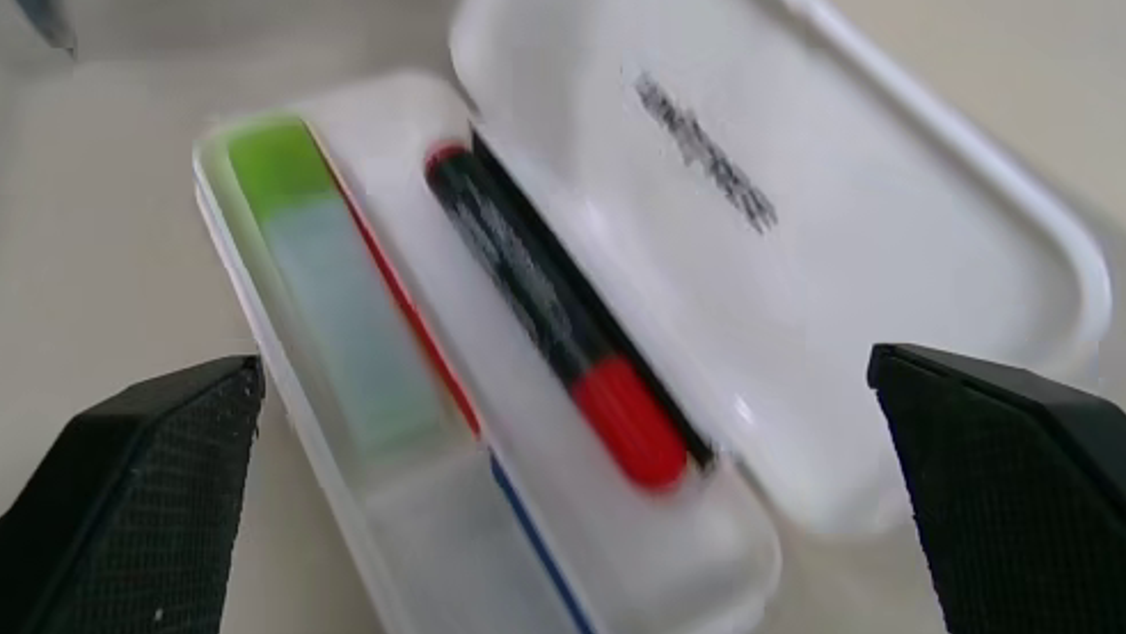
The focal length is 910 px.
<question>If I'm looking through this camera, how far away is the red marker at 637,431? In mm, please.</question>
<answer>roughly 218 mm</answer>
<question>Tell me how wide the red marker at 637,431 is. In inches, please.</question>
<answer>roughly 0.6 in</answer>
